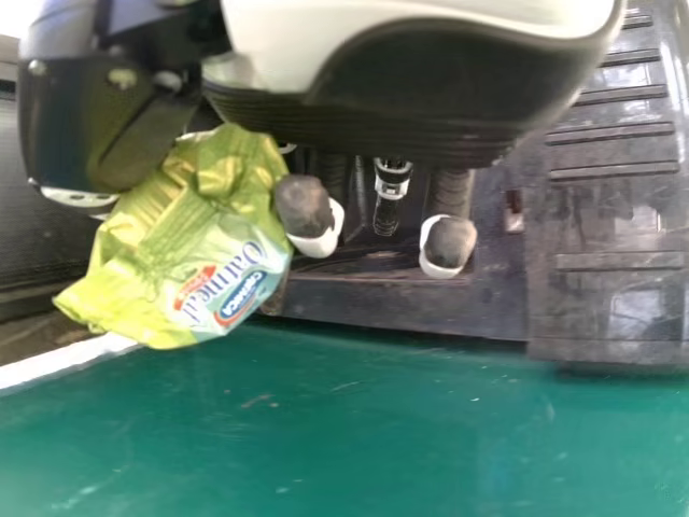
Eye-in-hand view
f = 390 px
- camera-to-spot at (623, 116) distance (centimetres): 16.0
- farther one between the spot at (488, 393) and the spot at (421, 486): spot at (488, 393)
- measured depth of the spot at (416, 302) (centimetres): 26.5
- d(the spot at (416, 302), the spot at (633, 210)) (centimetres): 15.1
- depth of the spot at (451, 443) (centimetres): 15.0
- the spot at (601, 348) camera range (centimetres): 17.1
- the spot at (633, 210) depth value (centimetres): 16.2
